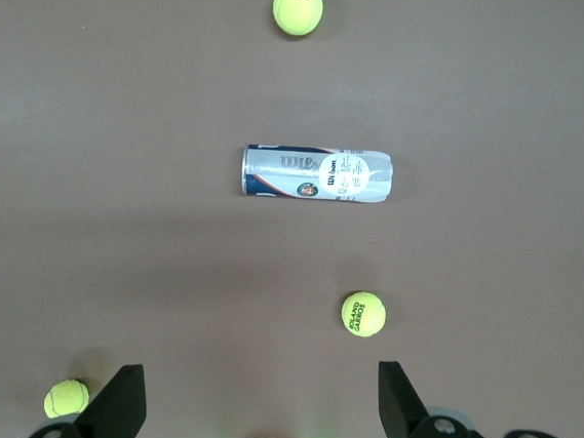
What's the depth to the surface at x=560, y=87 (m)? 0.596 m
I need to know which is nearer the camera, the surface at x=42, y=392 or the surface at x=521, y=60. the surface at x=521, y=60
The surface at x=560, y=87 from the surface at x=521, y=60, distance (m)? 0.074 m
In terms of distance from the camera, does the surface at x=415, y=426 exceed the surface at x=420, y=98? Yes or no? no
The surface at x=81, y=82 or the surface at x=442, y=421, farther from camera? the surface at x=81, y=82
